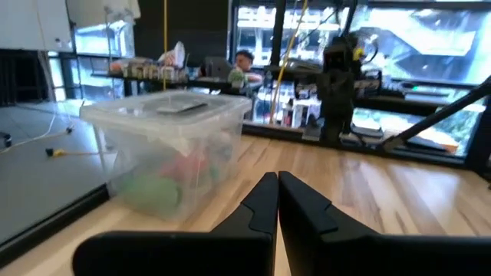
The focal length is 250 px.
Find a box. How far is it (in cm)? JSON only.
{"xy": [171, 130], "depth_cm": 32.2}
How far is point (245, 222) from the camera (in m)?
0.063
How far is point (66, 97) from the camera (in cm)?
427.7
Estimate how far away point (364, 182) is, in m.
0.521
